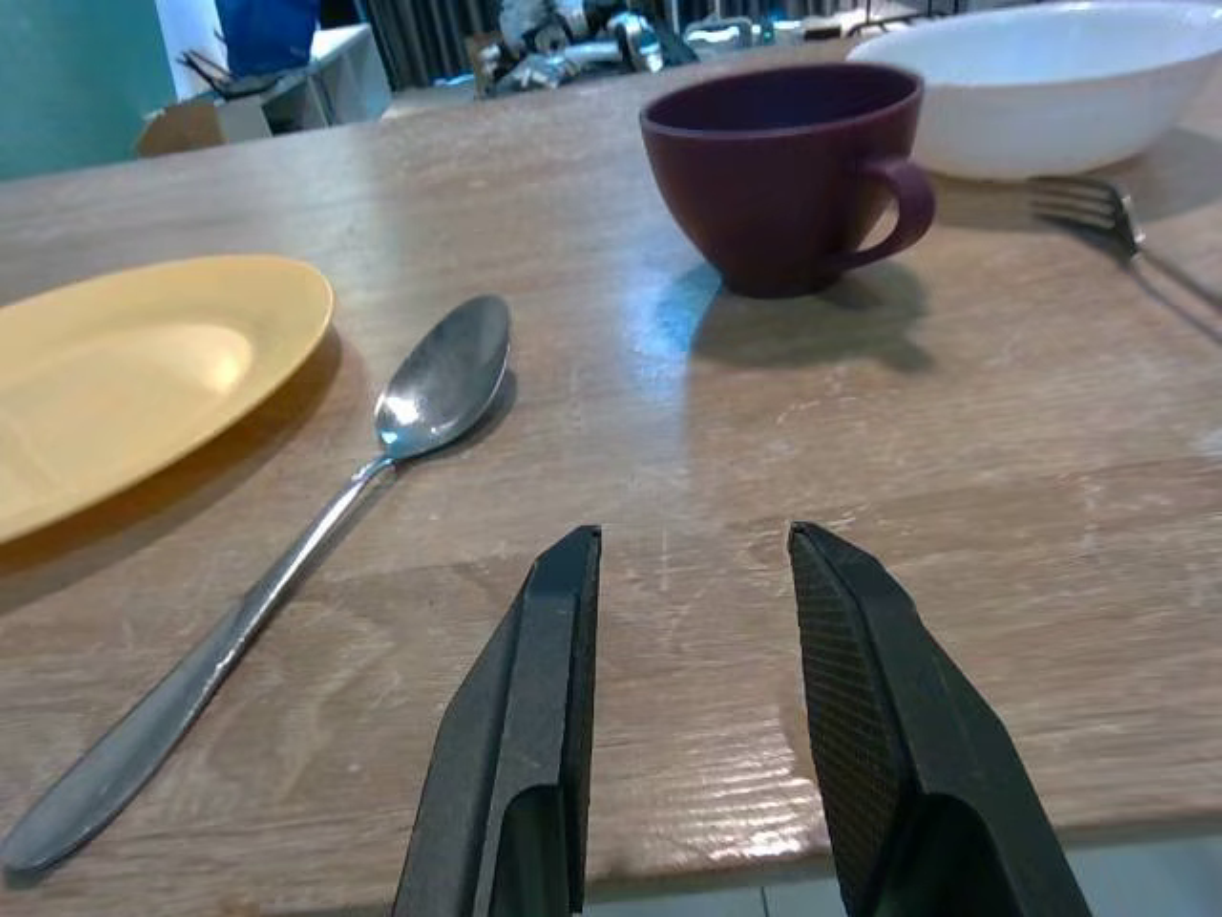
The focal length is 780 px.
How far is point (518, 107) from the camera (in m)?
0.611
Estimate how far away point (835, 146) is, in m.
0.233
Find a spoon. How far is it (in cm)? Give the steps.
Location: (361, 478)
Edges: (38, 875), (508, 313)
Size in the image = √((508 − 38)² + (875 − 313)²) = 733 px
True size ≈ 19.5 cm
Depth = focal length × true size / size in the image = 780 × 19.5 / 733 = 20.8 cm
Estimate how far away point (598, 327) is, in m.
0.280
